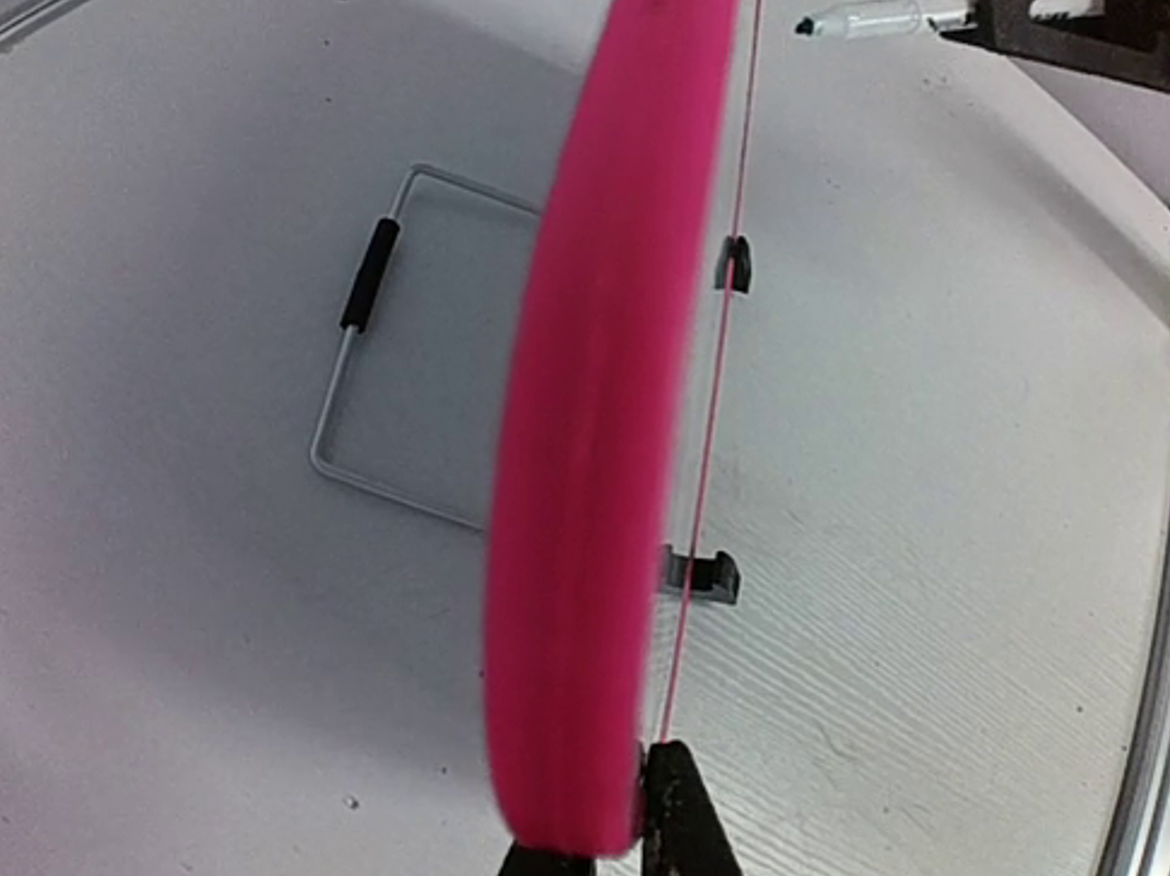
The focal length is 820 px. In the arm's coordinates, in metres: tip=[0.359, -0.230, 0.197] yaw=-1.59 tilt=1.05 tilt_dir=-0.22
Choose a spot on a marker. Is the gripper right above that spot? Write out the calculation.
Marker: at (928, 8)
Spot straight below the gripper: (438, 795)
Error right in the image ≈ 0.065 m
Error up in the image ≈ 0.156 m
Image right, in the arm's axes = (cos(yaw), sin(yaw)) = (cos(-1.59), sin(-1.59)) = (-0.019, -1.000)
Image up, in the arm's axes = (-sin(yaw), cos(yaw)) = (1.000, -0.019)
Move = error right · image right + error up · image up = 0.065 · (-0.019, -1.000) + 0.156 · (1.000, -0.019) = (0.155, -0.068) m
New position = tip + move = (0.359, -0.230) + (0.155, -0.068) = (0.514, -0.298) m
Distance to move = √(0.155² + (-0.068)²) = 0.169 m
Lined up (within 0.02 m)? 0.169 ≥ 0.02, so no
